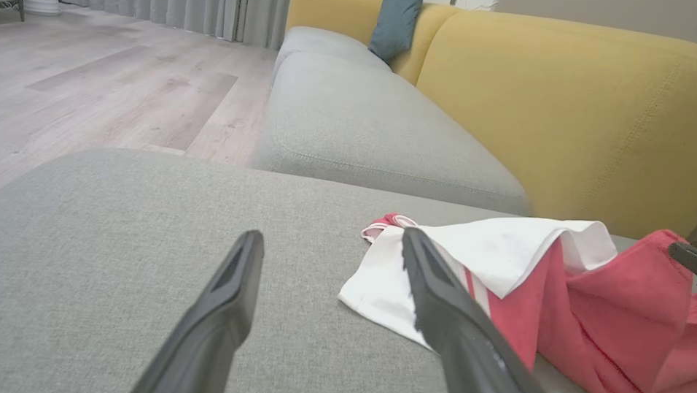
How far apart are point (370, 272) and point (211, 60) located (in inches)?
102.37

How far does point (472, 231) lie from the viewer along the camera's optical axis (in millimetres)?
278

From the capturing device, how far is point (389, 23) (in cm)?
184.9

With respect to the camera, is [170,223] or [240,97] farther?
[240,97]

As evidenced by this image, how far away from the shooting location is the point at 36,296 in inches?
8.44

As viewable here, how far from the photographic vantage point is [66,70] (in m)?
1.606

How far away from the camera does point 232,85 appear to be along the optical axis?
2065 mm

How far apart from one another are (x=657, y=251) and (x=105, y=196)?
0.446 m

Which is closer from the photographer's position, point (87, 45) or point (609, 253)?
point (609, 253)

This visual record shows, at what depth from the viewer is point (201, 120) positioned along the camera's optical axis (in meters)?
1.500

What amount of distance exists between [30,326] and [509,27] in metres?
1.249

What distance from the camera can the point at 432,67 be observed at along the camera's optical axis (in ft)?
4.896

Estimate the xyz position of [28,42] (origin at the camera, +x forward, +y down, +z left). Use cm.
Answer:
(182.4, -84.4, 174.2)

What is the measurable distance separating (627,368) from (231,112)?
1694mm

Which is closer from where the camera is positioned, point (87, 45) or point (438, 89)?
point (438, 89)

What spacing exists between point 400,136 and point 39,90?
59.09 inches

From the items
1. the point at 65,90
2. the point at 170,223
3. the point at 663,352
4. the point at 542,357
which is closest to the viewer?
the point at 663,352

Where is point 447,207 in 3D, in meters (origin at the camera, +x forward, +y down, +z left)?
(0.485, 0.016, -0.133)

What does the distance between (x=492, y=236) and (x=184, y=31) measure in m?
3.665

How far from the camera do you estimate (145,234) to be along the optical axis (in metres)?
0.287

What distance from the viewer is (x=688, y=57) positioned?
23.70 inches

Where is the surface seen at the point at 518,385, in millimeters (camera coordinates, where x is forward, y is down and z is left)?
(61, 33, -29)

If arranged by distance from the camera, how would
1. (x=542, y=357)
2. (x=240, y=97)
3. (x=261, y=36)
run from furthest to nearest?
(x=261, y=36)
(x=240, y=97)
(x=542, y=357)
